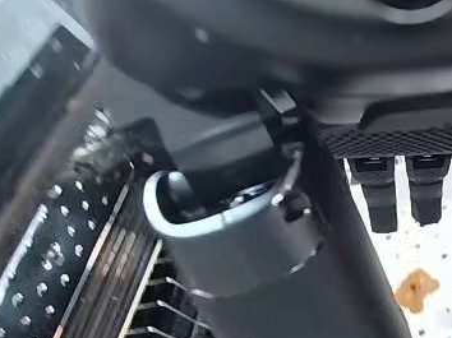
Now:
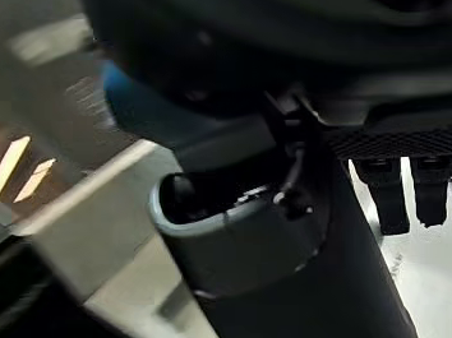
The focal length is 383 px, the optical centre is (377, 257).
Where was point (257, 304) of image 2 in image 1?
on the gripper
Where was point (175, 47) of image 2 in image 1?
on the gripper
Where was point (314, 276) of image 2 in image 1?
on the gripper
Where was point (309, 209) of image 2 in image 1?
on the gripper
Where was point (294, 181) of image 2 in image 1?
on the gripper
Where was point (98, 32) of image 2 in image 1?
on the gripper
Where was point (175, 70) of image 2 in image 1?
on the gripper
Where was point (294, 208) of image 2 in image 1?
on the gripper
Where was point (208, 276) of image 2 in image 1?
on the gripper
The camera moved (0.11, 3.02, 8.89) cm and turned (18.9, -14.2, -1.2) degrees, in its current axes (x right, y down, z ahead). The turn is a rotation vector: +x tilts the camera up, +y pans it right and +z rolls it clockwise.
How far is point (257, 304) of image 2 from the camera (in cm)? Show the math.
In image 1: it moves with the camera, so can't triangulate
Depth by eye ≈ 7.2 cm
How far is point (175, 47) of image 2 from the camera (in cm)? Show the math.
In image 1: it moves with the camera, so can't triangulate
Depth by eye ≈ 4.8 cm
